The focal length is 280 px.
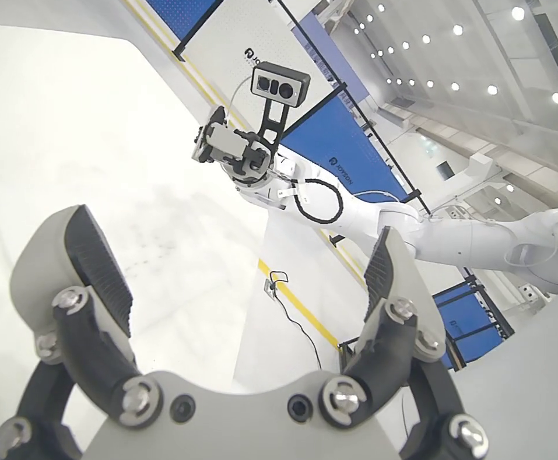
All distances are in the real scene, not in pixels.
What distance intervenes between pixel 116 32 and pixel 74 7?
1.075ft

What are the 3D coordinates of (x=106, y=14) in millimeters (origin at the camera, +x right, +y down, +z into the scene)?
(-1370, -1727, 1937)

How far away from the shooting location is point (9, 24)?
3.665 ft

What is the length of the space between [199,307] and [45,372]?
354 mm

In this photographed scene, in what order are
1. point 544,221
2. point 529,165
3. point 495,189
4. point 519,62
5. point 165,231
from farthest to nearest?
1. point 495,189
2. point 529,165
3. point 519,62
4. point 544,221
5. point 165,231

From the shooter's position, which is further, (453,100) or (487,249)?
(453,100)

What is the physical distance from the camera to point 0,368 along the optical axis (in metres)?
0.19

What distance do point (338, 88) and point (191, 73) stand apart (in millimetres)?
1562

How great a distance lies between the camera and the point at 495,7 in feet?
13.08

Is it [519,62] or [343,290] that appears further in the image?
[519,62]

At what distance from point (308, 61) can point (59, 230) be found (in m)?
3.12

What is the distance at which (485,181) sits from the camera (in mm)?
5443

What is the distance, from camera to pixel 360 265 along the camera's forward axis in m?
4.24

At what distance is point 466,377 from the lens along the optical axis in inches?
16.57

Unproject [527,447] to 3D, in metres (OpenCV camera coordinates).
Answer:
(0.278, 0.243, 0.315)

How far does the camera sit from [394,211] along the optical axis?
0.54 metres

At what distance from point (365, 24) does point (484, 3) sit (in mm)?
2354

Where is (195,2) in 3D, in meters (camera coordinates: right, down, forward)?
(-0.798, -2.197, 2.442)

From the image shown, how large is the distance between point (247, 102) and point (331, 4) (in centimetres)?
383.7

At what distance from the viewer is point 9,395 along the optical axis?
18.6cm

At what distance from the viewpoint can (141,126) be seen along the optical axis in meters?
0.49

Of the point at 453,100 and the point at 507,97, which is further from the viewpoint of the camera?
the point at 453,100

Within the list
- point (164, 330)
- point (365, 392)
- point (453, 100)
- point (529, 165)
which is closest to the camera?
point (365, 392)
